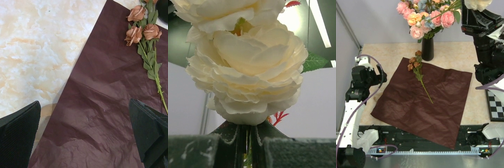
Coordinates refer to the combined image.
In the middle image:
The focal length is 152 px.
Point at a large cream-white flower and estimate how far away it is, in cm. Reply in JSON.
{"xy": [247, 70], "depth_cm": 8.1}
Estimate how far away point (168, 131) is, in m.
0.771
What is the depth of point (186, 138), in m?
0.033
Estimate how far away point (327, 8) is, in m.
1.676
